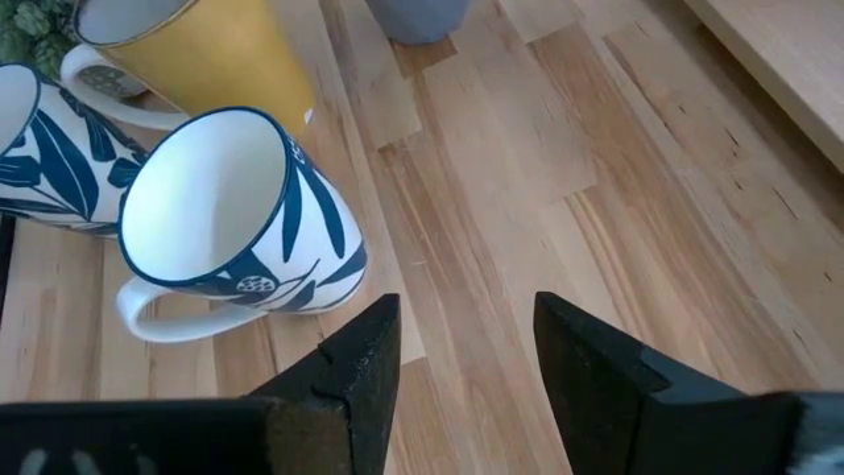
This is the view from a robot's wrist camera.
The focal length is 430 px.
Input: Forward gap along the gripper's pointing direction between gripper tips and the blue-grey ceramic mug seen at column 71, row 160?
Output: 15.4cm ahead.
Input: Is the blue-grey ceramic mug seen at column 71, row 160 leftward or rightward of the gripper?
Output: Left, that's it.
